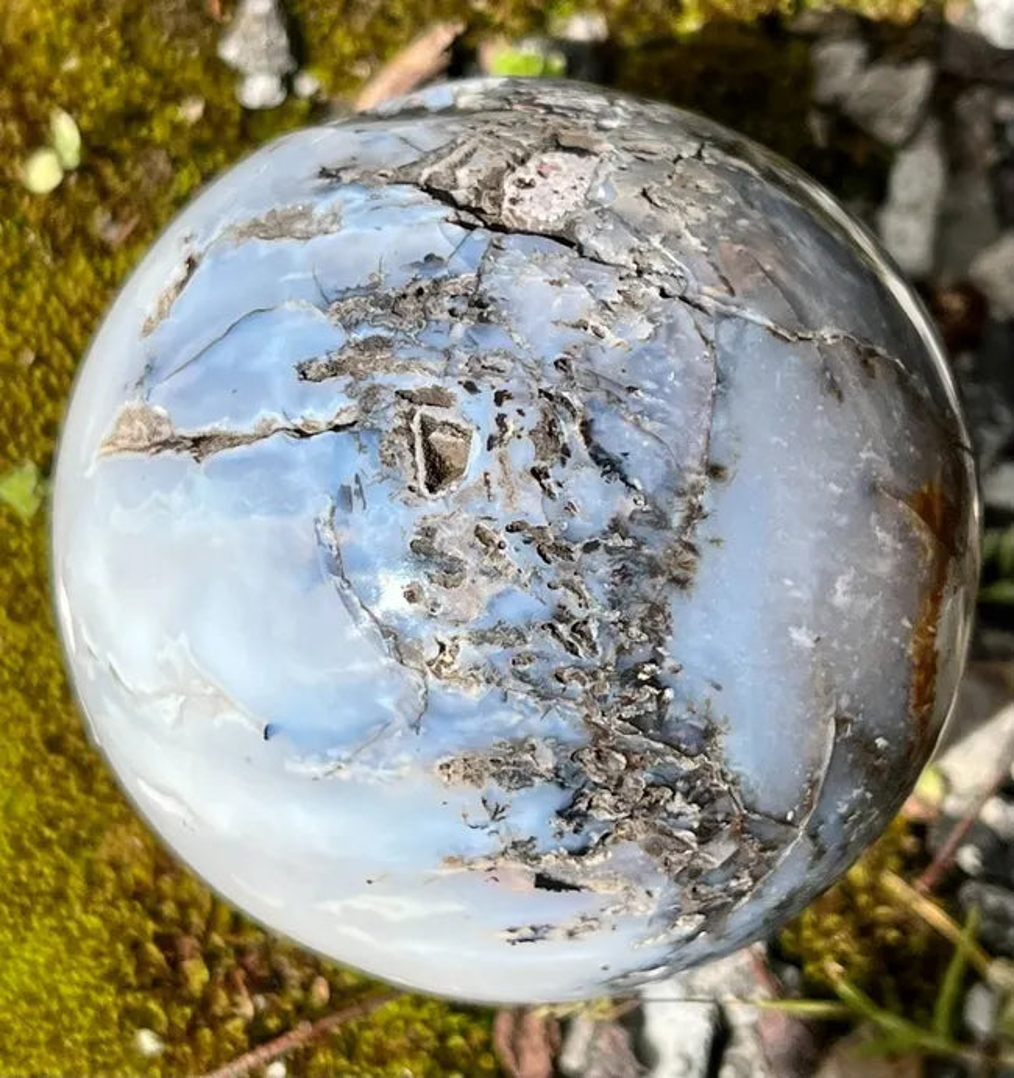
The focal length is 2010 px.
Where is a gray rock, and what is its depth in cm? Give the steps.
Pixel: (914, 202)
Edges: (905, 272), (927, 120)
Size in pixels = sqrt((927 - 905)**2 + (272 - 120)**2) = 154 px
True size ~ 1.5 cm
Distance = focal length * true size / size in pixels = 2010 * 1.5 / 154 = 19.6 cm
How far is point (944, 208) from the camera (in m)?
0.19
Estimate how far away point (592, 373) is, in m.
0.12
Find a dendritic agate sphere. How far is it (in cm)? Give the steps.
Pixel: (517, 542)
Edges: (67, 436), (960, 641)
Size in pixels = sqrt((960 - 67)**2 + (641 - 436)**2) = 916 px
True size ~ 5.7 cm
Distance = focal length * true size / size in pixels = 2010 * 5.7 / 916 = 12.5 cm
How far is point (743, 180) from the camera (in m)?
0.13
